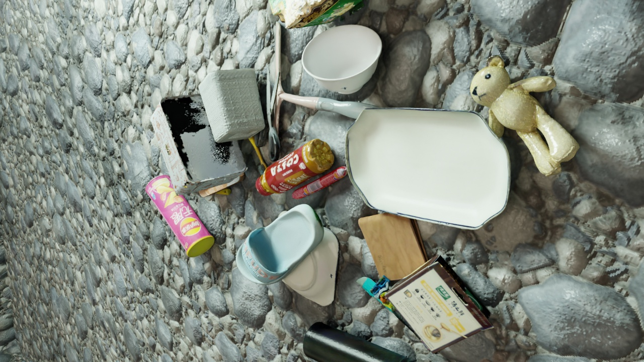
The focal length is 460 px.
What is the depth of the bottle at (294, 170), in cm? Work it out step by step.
Edge pixels: (255, 187), (331, 149)
Actual span parallel to the image plane: about 15.1 cm
Span in pixels = sqrt((331 - 255)^2 + (187 - 149)^2) = 85 px
Depth = focal length * actual span / span in pixels = 460 * 15.1 / 85 = 81.7 cm
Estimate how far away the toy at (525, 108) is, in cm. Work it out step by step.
Edge pixels: (482, 68), (576, 153)
Actual span parallel to the image plane: about 15.0 cm
Span in pixels = sqrt((576 - 482)^2 + (153 - 68)^2) = 127 px
Depth = focal length * actual span / span in pixels = 460 * 15.0 / 127 = 54.3 cm
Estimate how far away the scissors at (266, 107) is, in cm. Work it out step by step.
Edge pixels: (267, 65), (270, 162)
Actual span parallel to the image plane: about 17.9 cm
Span in pixels = sqrt((270 - 267)^2 + (162 - 65)^2) = 97 px
Depth = focal length * actual span / span in pixels = 460 * 17.9 / 97 = 84.9 cm
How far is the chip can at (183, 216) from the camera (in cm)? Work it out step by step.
Edge pixels: (154, 177), (204, 253)
Actual span parallel to the image plane: about 21.7 cm
Span in pixels = sqrt((204 - 154)^2 + (253 - 177)^2) = 91 px
Depth = focal length * actual span / span in pixels = 460 * 21.7 / 91 = 109.7 cm
